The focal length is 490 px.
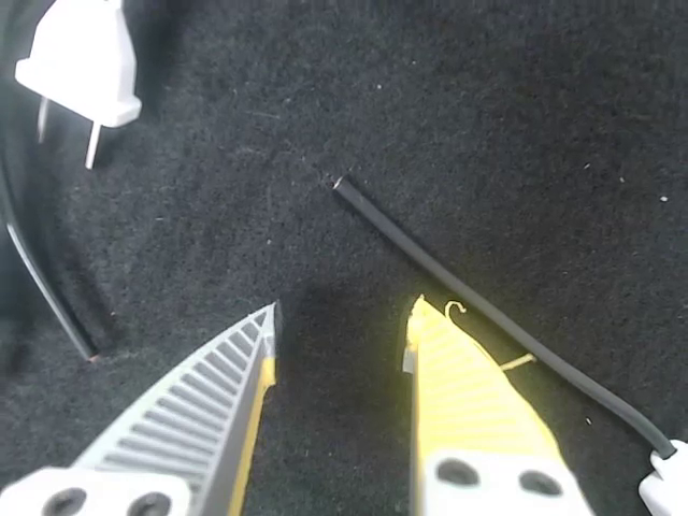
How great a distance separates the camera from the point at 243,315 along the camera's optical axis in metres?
0.13

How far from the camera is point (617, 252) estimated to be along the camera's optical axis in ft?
0.46

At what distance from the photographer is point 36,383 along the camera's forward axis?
0.13 meters

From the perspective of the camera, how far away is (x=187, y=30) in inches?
4.72

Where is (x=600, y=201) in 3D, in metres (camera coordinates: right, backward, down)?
(0.076, -0.138, -0.014)

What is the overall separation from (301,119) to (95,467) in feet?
0.29

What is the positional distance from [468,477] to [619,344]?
96 millimetres

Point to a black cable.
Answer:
(484, 312)

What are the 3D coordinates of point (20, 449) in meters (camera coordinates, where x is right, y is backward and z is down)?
(-0.084, -0.132, 0.054)

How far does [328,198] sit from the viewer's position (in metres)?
0.13

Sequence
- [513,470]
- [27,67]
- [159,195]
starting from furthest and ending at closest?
[159,195], [27,67], [513,470]

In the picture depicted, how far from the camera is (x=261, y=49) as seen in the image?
122 mm

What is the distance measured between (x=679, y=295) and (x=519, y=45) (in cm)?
8.7

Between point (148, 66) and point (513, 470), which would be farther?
point (148, 66)

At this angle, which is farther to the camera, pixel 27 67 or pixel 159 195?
pixel 159 195

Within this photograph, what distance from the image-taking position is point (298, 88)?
0.12 m

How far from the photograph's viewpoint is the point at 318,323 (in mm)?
136

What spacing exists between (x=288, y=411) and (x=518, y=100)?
0.348ft
